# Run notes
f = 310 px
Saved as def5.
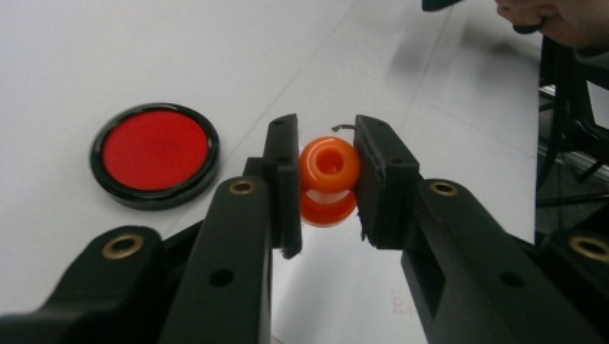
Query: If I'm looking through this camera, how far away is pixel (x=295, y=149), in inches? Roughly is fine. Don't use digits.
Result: Three inches.
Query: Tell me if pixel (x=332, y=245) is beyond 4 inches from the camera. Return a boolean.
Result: True
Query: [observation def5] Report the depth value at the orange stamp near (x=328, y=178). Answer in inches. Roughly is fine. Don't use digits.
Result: Four inches.
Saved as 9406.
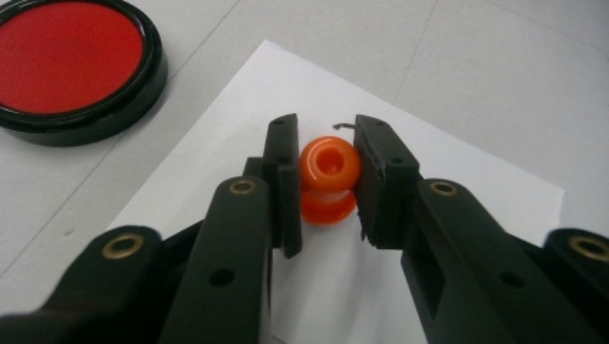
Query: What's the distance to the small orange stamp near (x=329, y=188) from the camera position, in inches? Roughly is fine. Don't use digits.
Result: Four inches.
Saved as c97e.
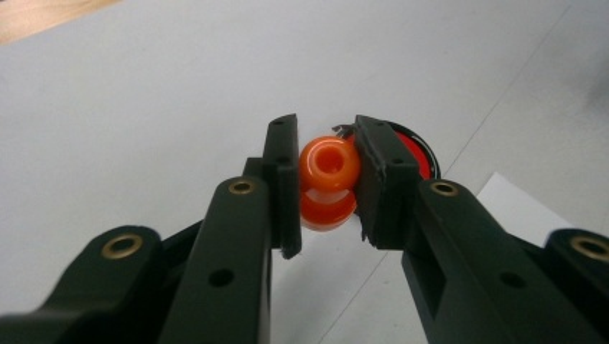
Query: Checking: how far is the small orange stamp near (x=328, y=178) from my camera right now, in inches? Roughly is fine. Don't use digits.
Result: Four inches.
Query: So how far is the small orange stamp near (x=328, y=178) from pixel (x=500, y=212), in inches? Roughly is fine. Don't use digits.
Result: Six inches.
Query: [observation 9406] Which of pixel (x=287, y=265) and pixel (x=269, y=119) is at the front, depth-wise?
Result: Pixel (x=287, y=265).
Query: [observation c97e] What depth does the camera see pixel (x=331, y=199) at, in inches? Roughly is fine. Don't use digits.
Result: Four inches.
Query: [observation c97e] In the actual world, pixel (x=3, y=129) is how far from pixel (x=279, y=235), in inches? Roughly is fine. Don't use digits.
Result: Eight inches.
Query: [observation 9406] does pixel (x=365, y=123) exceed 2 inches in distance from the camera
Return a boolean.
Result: True
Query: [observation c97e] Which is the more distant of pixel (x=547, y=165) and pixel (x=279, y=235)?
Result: Pixel (x=547, y=165).
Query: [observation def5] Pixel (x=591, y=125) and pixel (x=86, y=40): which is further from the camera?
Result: Pixel (x=591, y=125).
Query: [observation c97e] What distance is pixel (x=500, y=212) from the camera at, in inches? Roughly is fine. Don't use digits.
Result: Seven inches.
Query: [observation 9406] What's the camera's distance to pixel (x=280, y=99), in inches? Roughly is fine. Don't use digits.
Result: Five inches.
